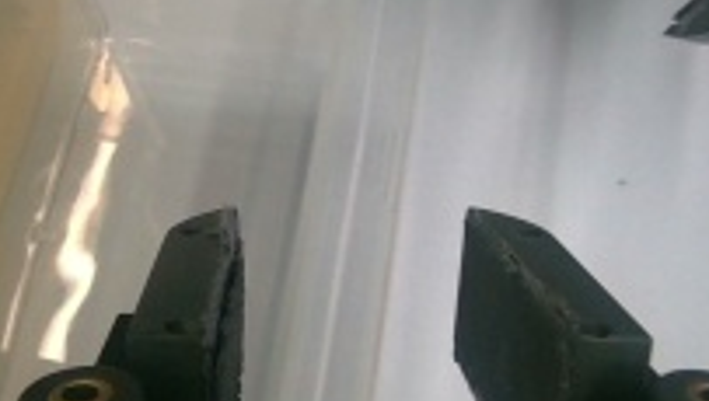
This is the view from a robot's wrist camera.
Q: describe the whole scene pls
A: The view is mostly a smooth pale grey surface, with long lines running up through the middle and a glossy, see-through-looking area with bright reflections on the left. A tan strip shows at the left edge and a small dark piece of something pokes in at the top right. Two black jaws come in from the bottom with nothing held between them.
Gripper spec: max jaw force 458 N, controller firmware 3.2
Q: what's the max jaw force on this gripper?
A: 458 N
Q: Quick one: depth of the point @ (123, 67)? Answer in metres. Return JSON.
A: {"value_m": 0.222}
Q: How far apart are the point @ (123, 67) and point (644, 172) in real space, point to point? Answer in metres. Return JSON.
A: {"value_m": 0.149}
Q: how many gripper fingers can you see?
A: Two
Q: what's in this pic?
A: A close, blurry view of a pale, whitish-grey surface with a shiny clear plastic-looking area on the left, seen between two dark gripper fingers.
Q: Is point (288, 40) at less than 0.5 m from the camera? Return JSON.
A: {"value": true}
